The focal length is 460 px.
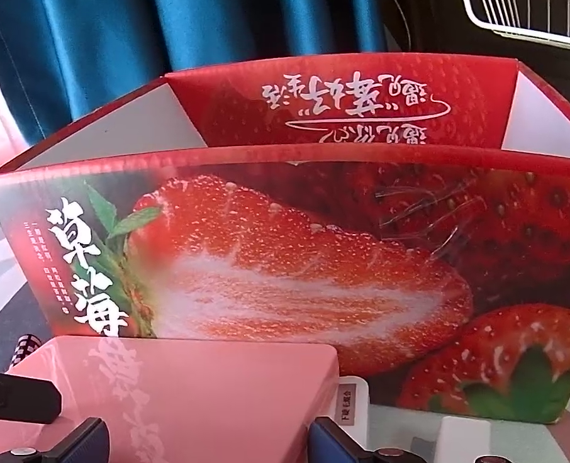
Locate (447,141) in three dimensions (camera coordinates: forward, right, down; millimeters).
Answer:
(352, 128, -74)

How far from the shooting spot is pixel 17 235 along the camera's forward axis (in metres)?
0.215

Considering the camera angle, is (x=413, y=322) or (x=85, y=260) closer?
(x=413, y=322)

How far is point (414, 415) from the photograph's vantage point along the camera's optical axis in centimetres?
20.5

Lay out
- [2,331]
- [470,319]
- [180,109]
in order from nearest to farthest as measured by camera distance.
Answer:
[470,319]
[2,331]
[180,109]

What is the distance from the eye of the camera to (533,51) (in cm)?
79.9

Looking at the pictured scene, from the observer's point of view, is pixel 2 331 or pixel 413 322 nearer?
pixel 413 322

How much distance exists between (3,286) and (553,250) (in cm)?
40.7

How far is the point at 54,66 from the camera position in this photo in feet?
1.815

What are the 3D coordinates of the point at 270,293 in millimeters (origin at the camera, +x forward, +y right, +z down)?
(191, -6, 25)

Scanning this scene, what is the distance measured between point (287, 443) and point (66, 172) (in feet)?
0.471

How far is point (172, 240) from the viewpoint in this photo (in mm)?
191

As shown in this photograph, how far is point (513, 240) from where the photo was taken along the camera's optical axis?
0.152 m

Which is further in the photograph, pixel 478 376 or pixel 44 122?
pixel 44 122

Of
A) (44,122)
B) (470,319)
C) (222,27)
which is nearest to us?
(470,319)

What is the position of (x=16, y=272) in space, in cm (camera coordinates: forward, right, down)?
(38.3, -24.5, 3.0)

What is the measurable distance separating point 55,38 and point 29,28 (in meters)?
0.061

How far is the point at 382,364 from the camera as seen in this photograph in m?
0.195

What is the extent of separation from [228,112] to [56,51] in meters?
0.277

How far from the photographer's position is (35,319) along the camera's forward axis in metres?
0.313

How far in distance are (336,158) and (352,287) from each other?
0.052 m

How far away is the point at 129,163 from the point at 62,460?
0.122 meters

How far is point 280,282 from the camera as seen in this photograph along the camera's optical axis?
0.615 ft
